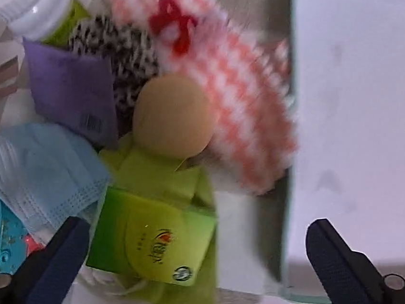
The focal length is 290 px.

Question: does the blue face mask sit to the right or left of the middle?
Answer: Left

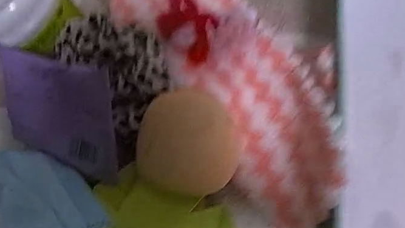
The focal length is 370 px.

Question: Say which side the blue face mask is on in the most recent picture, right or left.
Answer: Left

